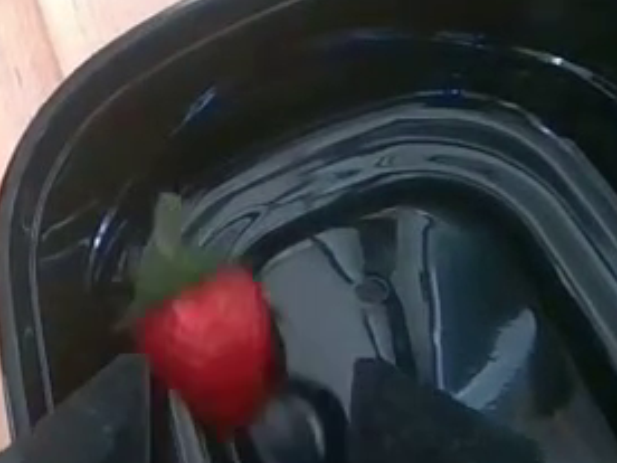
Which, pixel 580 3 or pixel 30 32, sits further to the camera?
pixel 30 32

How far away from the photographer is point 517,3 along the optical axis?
6.15 inches

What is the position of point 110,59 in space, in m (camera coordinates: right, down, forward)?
(-0.040, -0.034, 0.144)

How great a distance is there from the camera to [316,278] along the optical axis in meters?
0.157

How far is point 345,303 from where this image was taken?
0.507 feet

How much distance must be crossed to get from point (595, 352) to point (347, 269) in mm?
50

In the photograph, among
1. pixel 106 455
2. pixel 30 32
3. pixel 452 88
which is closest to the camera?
pixel 106 455

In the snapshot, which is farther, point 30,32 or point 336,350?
point 30,32

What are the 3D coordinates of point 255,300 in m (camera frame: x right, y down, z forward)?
(-0.010, 0.014, 0.142)

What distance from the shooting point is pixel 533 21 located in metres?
0.157

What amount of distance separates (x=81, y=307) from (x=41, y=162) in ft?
0.099

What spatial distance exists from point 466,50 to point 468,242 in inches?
1.58

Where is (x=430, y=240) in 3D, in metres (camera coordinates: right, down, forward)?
(0.025, 0.002, 0.159)

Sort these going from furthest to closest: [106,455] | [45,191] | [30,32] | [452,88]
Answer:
[30,32] → [452,88] → [45,191] → [106,455]

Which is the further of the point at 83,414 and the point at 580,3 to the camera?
the point at 580,3

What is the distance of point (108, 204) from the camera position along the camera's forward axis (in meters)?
0.148

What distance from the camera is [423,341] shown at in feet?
0.498

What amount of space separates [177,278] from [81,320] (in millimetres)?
21

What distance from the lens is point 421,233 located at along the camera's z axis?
0.524ft

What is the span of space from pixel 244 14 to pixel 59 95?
0.041 m

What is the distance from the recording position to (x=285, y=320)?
0.154 meters

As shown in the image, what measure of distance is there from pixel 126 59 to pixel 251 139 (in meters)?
0.032

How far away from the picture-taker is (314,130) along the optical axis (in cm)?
16.3
